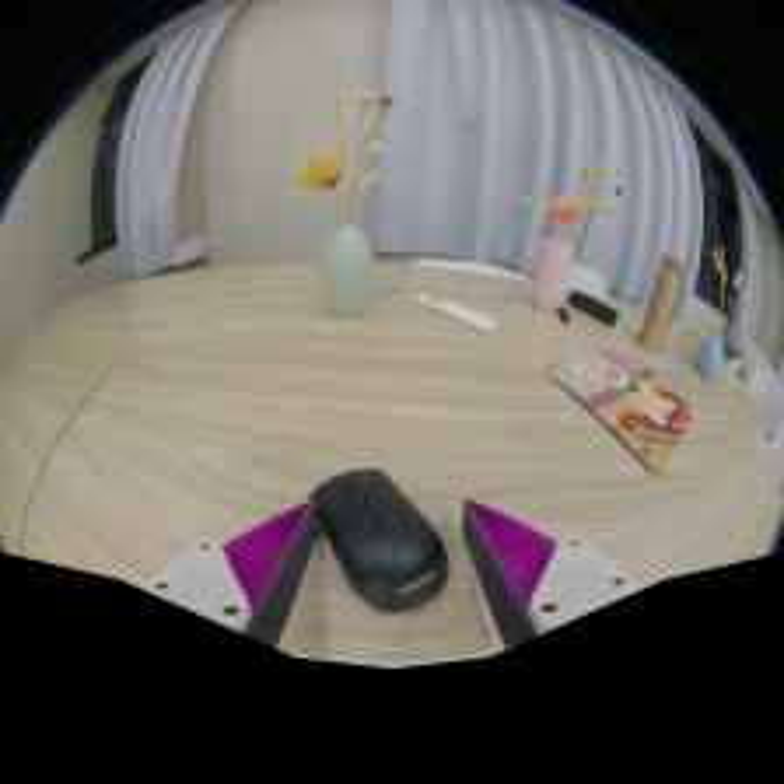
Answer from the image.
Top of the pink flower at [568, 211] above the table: 22.8 centimeters
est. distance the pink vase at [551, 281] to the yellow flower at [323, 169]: 42.6 centimeters
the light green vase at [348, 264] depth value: 37.4 centimeters
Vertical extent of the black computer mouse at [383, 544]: 4.7 centimeters
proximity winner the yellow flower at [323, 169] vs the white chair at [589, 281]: the yellow flower
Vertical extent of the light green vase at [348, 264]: 12.0 centimeters
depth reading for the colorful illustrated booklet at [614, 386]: 33.9 centimeters
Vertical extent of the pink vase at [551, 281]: 14.0 centimeters
